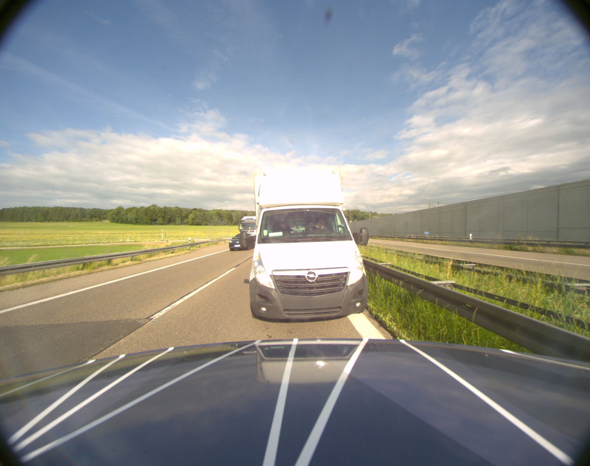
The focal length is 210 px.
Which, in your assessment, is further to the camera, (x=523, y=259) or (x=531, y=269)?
(x=523, y=259)

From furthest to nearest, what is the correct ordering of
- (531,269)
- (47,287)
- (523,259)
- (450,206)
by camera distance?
(450,206) → (523,259) → (531,269) → (47,287)

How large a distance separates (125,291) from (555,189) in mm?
32889

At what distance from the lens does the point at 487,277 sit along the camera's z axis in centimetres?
460

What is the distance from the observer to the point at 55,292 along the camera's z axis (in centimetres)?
681

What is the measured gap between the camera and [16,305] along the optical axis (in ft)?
18.2

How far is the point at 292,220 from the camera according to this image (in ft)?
14.0

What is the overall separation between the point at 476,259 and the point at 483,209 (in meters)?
20.5

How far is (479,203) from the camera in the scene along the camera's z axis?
27398 mm

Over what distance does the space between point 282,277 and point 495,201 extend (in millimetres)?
33277

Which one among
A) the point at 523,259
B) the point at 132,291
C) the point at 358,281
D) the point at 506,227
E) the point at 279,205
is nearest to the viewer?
the point at 358,281

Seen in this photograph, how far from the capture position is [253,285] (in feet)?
10.5

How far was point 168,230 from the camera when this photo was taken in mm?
60106

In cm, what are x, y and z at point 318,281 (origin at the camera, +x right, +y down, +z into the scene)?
(32, 65, 296)

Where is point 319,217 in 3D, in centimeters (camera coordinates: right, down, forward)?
(49, -36, 432)

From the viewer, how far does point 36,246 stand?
41.7 metres

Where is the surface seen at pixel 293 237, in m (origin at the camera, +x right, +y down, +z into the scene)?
(-0.07, 0.06, 4.68)

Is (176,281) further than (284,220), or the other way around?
(176,281)

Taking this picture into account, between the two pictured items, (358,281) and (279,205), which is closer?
(358,281)

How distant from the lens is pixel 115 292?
6.55 meters

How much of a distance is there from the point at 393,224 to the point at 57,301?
54081 millimetres

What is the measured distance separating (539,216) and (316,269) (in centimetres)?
2991

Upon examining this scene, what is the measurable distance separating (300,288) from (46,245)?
2909 inches
